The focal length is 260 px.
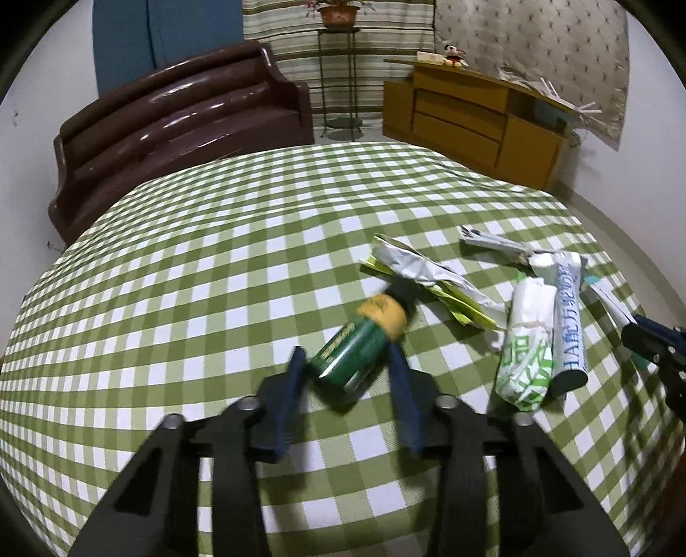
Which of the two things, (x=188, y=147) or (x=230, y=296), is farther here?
(x=188, y=147)

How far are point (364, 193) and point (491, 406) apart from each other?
20.6 centimetres

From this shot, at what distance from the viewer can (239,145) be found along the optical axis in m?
1.287

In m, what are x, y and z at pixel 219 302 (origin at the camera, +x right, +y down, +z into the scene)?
(-0.080, 0.009, 0.153)

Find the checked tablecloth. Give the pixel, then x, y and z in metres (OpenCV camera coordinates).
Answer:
(213, 279), at (-0.091, -0.006, 0.165)

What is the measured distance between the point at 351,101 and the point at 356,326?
205.7 cm

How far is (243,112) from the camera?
1.436 meters

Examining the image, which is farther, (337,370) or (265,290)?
(265,290)

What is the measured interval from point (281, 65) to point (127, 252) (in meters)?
2.116

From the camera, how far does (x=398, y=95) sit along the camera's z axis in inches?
56.10

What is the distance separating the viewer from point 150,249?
192 mm

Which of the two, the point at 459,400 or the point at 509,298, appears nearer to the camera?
the point at 459,400

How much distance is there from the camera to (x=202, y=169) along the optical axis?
32.9cm

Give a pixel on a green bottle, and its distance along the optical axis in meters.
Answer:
(364, 338), 0.109 meters

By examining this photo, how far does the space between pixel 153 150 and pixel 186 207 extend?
5.228 ft

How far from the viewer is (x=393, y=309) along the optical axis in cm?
12.0

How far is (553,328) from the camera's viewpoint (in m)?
0.099

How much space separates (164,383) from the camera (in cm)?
11.6

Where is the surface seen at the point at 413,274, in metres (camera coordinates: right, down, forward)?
(0.037, -0.007, 0.144)
